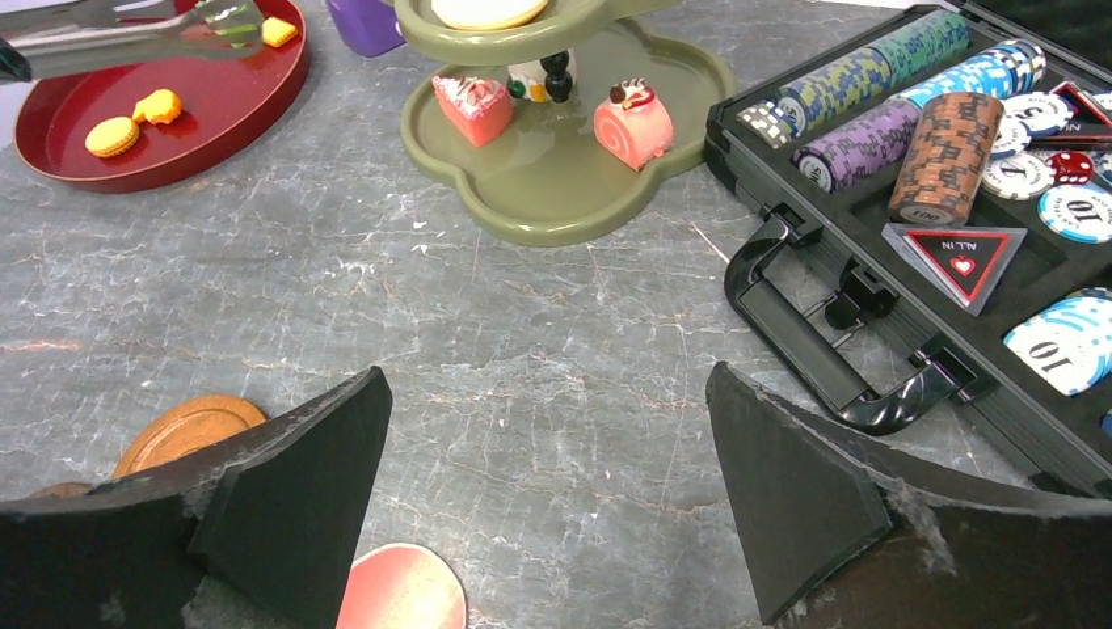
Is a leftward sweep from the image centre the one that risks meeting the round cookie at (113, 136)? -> yes
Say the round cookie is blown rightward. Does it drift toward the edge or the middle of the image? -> the middle
